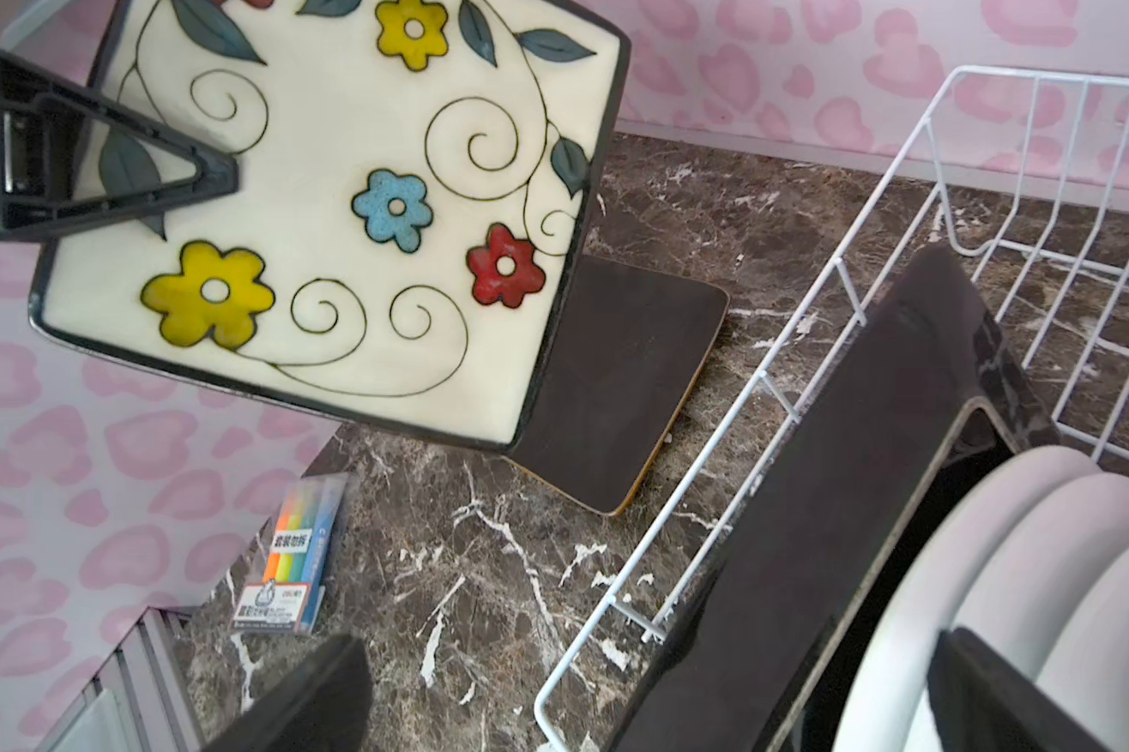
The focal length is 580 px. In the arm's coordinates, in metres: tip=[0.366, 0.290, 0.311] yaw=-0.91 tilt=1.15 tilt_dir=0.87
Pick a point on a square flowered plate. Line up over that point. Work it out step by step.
Square flowered plate: pixel (406, 88)
Spot straight below the gripper: (781, 719)
Gap right in the image ≈ -0.122 m
Gap up in the image ≈ 0.238 m
Image right, in the arm's axes = (cos(yaw), sin(yaw)) = (cos(-0.91), sin(-0.91)) = (0.614, -0.790)
Image up, in the arm's axes = (-sin(yaw), cos(yaw)) = (0.790, 0.614)
Move = gap right · image right + gap up · image up = -0.122 · (0.614, -0.790) + 0.238 · (0.790, 0.614) = (0.113, 0.243) m
New position = tip + move = (0.366, 0.290) + (0.113, 0.243) = (0.479, 0.533) m
Distance to move = √(0.113² + 0.243²) = 0.268 m
Lined up before moving (within 0.02 m)? 0.268 ≥ 0.02, so no
